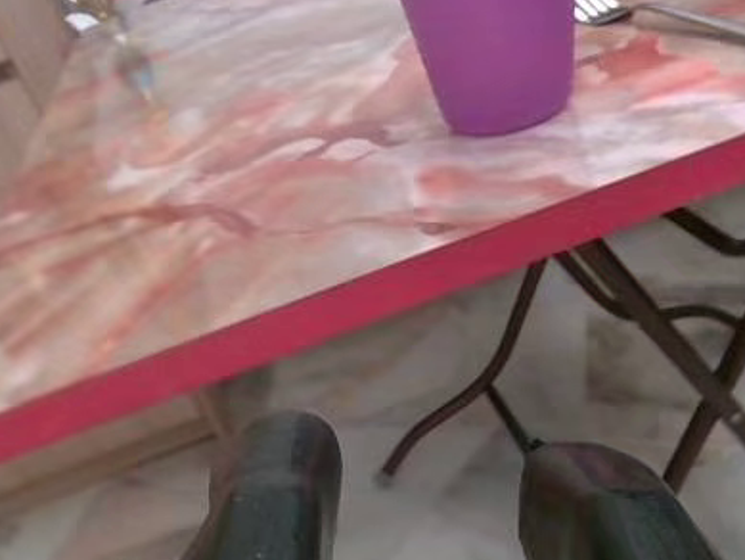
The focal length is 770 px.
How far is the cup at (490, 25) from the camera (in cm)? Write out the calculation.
True size: about 6.3 cm
Edge pixels: (410, 25), (573, 25)
Apparent size = 573 - 410 = 163 px
Distance = focal length * true size / apparent size = 770 * 6.3 / 163 = 29.8 cm
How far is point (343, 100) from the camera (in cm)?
41.4
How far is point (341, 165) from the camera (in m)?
0.342
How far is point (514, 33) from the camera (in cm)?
28.6
